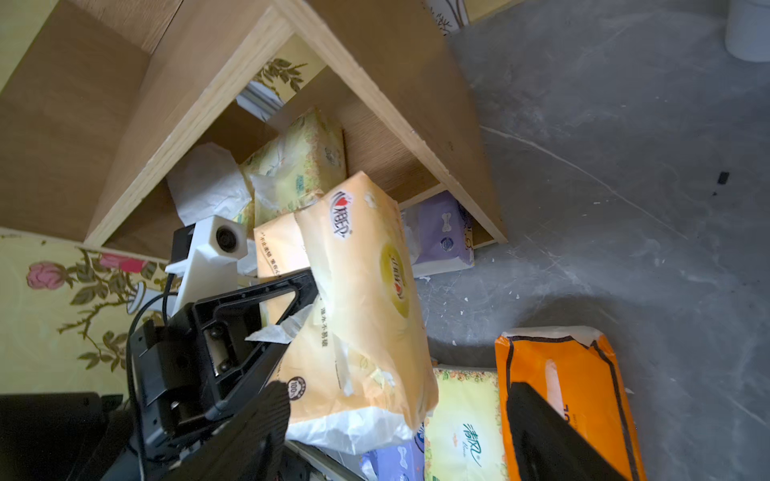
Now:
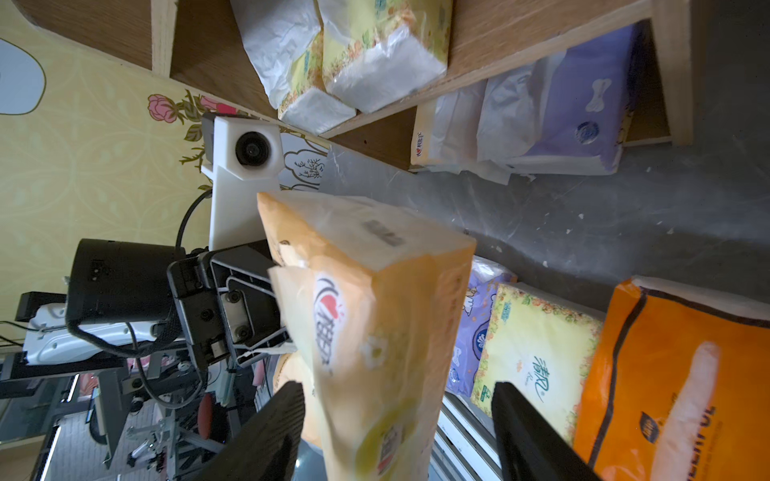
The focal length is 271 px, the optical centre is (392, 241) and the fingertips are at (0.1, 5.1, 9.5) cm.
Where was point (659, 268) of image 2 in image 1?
[519, 323]
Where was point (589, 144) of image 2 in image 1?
[450, 250]
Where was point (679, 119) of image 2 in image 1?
[492, 230]
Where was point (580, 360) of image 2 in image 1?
[493, 412]
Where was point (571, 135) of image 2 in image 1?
[439, 247]
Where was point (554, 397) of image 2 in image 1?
[487, 457]
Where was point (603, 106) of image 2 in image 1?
[451, 227]
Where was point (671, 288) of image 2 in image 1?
[522, 332]
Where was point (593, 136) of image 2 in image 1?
[451, 245]
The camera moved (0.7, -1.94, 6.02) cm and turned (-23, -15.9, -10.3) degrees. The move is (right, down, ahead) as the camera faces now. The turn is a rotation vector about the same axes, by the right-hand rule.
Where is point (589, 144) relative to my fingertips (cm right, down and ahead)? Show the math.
In image 1: (450, 250)
Lens distortion: small
Without the rotation = (450, 250) rotated by (23, 15.9, 10.3) degrees = (552, 151)
Shift in x = 552 - 589 = -37 px
Pixels from centre = 552 - 392 = 160 px
Depth = (focal length * move right - pixels from centre * move ahead) / shift = (271 * 0.7 - 160 * 6.02) / (-37) = (189.7 - 963.2) / (-37) = -773.5 / (-37) = 20.9 cm
Right of the camera ≈ 15.2 cm
Down from the camera ≈ -7.0 cm
Offset = (right, down, depth) - fingertips = (15.2, -7.0, 20.9) - (0.1, 5.1, 9.5) = (15.1, -12.1, 11.4) cm
Between the fingers? no
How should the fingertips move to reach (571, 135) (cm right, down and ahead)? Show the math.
In image 1: (439, 247)
Lens distortion: small
Without the rotation = (439, 247) rotated by (23, 15.9, 10.3) degrees = (539, 146)
Shift in x = 539 - 571 = -32 px
Pixels from centre = 539 - 392 = 147 px
Depth = (focal length * move right - pixels from centre * move ahead) / shift = (271 * 0.7 - 147 * 6.02) / (-32) = (189.7 - 884.94) / (-32) = -695.24 / (-32) = 21.7 cm
Right of the camera ≈ 14.3 cm
Down from the camera ≈ -8.0 cm
Offset = (right, down, depth) - fingertips = (14.3, -8.0, 21.7) - (0.1, 5.1, 9.5) = (14.2, -13.1, 12.2) cm
Between the fingers? no
